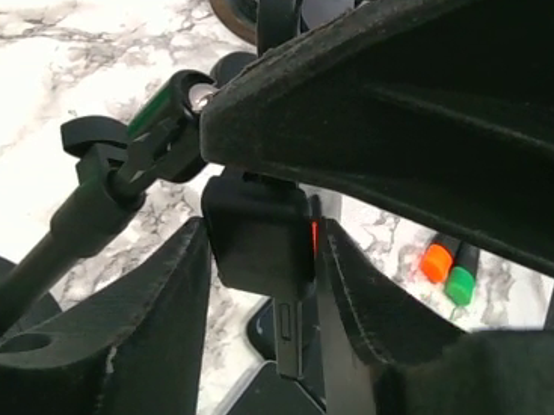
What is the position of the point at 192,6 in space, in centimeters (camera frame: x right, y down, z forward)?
(-8.8, -20.8, 59.8)

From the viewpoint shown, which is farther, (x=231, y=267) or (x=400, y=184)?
(x=231, y=267)

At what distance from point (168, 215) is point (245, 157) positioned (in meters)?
0.311

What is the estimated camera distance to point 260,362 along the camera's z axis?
1.292 ft

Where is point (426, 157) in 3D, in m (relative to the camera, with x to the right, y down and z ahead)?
(0.027, -0.009, 0.106)

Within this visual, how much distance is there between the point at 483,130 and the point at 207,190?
0.214 feet

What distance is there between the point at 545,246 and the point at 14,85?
0.388 metres

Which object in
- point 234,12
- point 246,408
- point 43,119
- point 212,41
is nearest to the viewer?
point 246,408

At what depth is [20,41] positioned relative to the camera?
1.408 feet

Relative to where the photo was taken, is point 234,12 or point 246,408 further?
point 234,12

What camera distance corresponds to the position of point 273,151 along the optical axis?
11.4 cm

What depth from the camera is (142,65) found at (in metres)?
0.497

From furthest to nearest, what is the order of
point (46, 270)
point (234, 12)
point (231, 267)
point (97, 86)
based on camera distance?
point (234, 12), point (97, 86), point (46, 270), point (231, 267)

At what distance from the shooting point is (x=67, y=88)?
43.1 cm

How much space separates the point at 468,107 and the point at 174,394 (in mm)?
65

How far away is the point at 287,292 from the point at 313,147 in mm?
49

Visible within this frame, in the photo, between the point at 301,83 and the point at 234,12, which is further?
the point at 234,12

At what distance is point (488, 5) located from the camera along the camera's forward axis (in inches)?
3.27

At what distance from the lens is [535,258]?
0.102 metres

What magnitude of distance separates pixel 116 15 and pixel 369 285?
0.482 meters

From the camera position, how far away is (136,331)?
8.1 cm

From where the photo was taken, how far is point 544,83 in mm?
90

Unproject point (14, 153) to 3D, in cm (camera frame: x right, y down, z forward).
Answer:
(-16.6, -3.5, 37.4)
